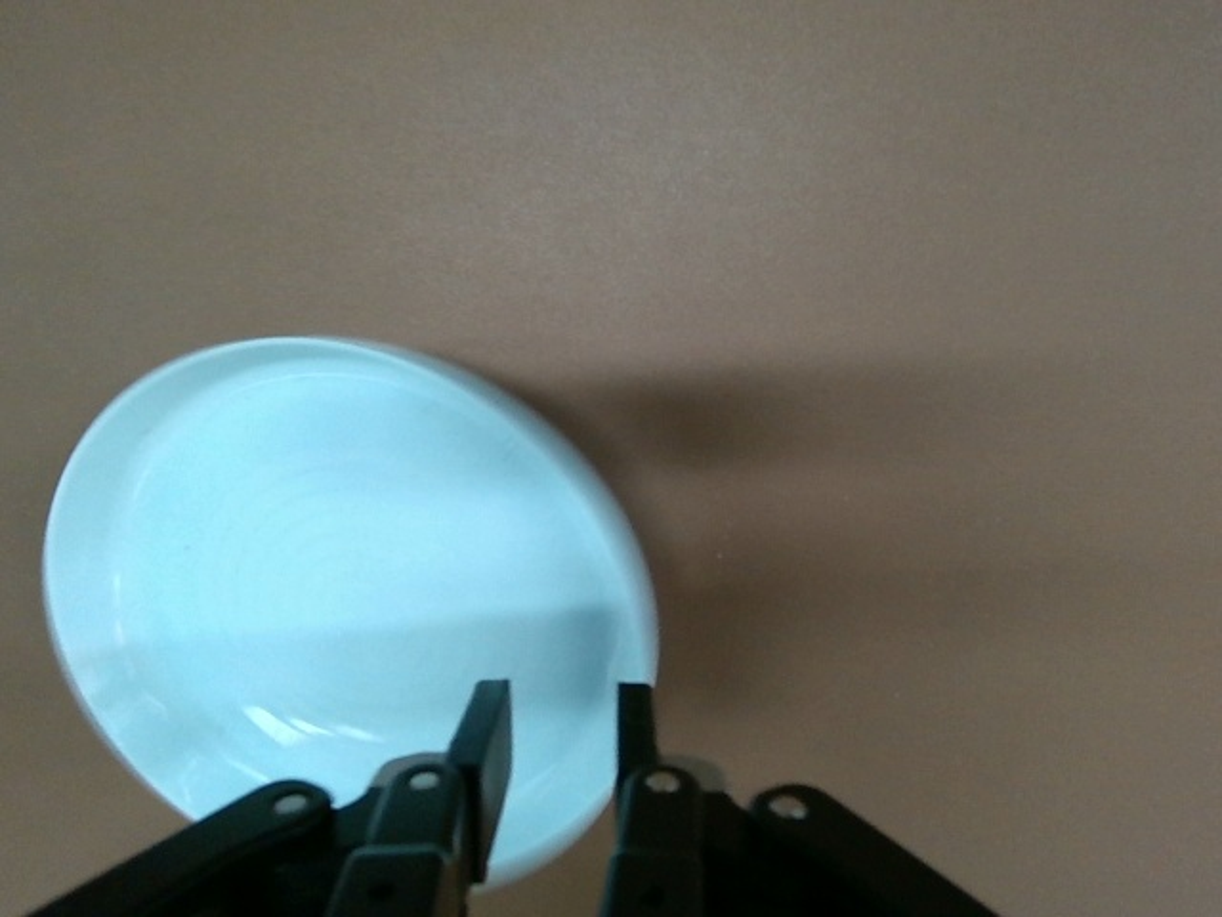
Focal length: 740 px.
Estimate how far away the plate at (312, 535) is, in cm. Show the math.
Actual span ≈ 18.0 cm
Edge pixels: (48, 527), (656, 663)
Span in pixels = sqrt((656 - 48)^2 + (663 - 527)^2) = 623 px
Depth = focal length * actual span / span in pixels = 740 * 18.0 / 623 = 21.4 cm
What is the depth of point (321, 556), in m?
0.218
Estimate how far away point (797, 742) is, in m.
0.243
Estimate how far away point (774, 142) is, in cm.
20.7
